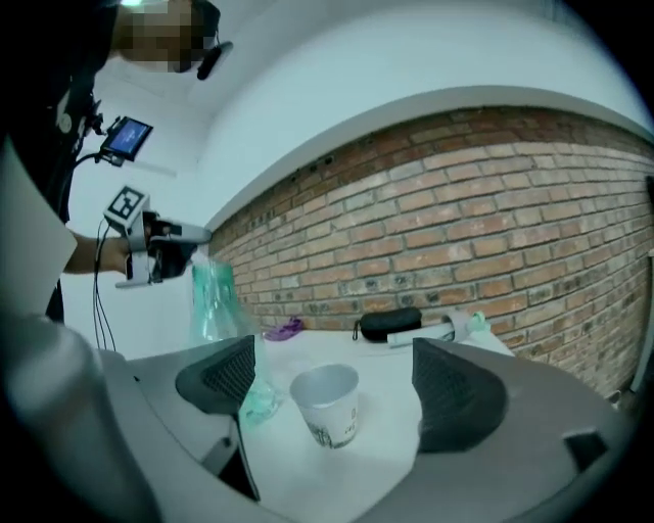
extra camera distance the surface at column 334, row 169 compared to the surface at column 393, row 186 (m): 0.105
distance camera to the surface at column 413, row 305 (m): 0.427
true distance the surface at column 393, row 186 to the surface at column 427, row 199 (m): 0.117
the surface at column 385, row 317 distance from lens (m): 0.366
true distance the surface at column 334, row 169 to the surface at column 388, row 195 (m): 0.255
lens-to-surface at column 388, row 195 distance (m): 0.465
the surface at column 209, row 364 distance from viewpoint (m): 0.046
